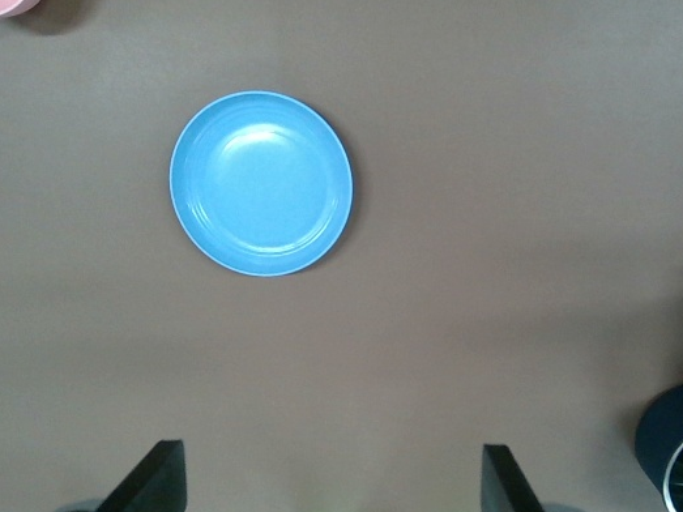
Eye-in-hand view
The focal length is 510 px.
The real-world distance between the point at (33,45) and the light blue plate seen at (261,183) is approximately 283 mm.
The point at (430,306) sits 597 mm from the camera.
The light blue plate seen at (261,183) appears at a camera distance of 573 mm.
